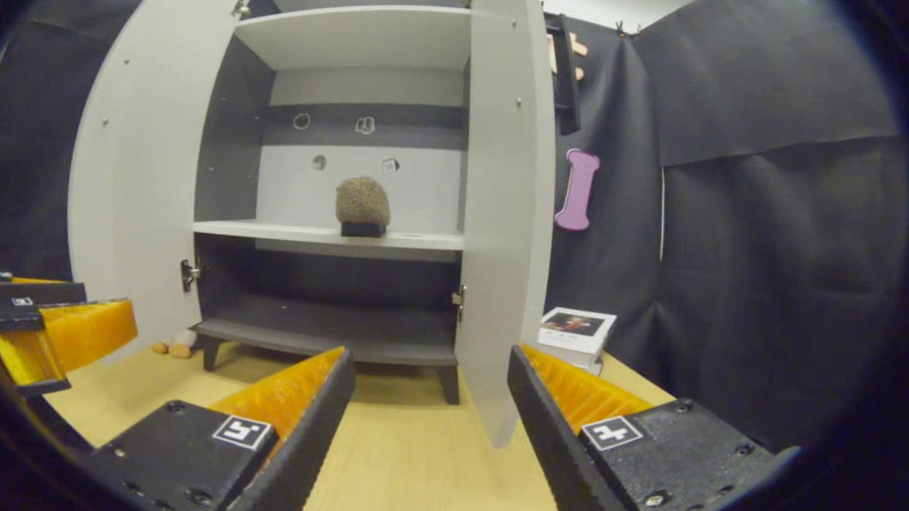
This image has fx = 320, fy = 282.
Across, is the plush toy near column 362, row 209 bigger than 0.1 m? (yes/no)
No.

